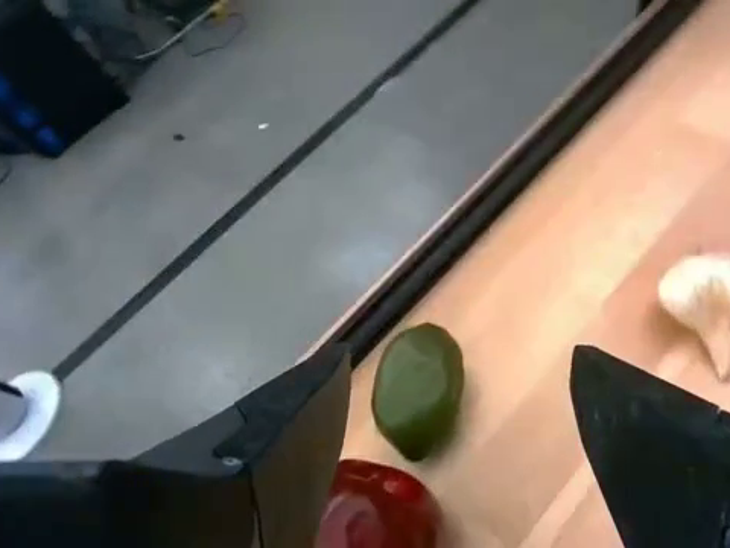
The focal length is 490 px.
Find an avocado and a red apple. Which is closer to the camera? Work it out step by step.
Avocado: at (418, 387), depth: about 26.5 cm
Red apple: at (379, 510), depth: about 22.3 cm
Comparison: 22.3 < 26.5
Answer: red apple
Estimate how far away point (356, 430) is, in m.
0.309
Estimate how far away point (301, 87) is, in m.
1.938
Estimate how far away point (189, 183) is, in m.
1.805
